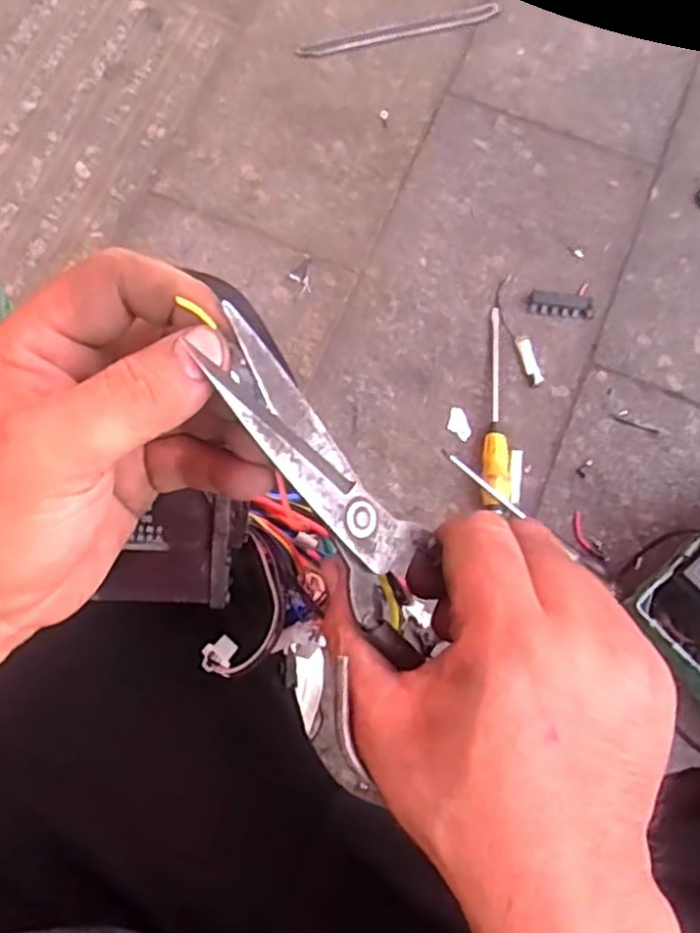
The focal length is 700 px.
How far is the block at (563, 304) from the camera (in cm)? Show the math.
Edges: (526, 300), (593, 309)
Physical size ≈ 8.4 cm
Size in pixels = √((593 − 526)² + (309 − 300)²) = 68 px
Depth = focal length × physical size / size in pixels = 700 × 8.4 / 68 = 86.5 cm
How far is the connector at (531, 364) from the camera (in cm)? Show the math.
Edges: (519, 336), (537, 387)
Physical size ≈ 6.5 cm
Size in pixels = √((537 − 519)² + (387 − 336)²) = 54 px
Depth = focal length × physical size / size in pixels = 700 × 6.5 / 54 = 84.3 cm
